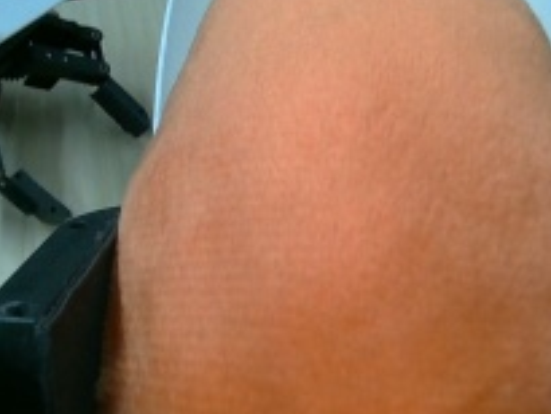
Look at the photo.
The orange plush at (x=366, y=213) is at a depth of 2.5 inches.
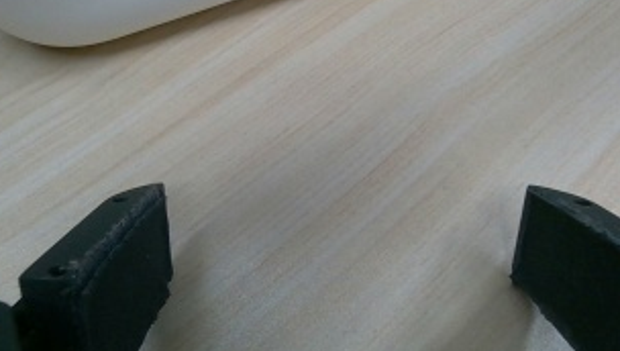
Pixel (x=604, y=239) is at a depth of 2.8 inches.
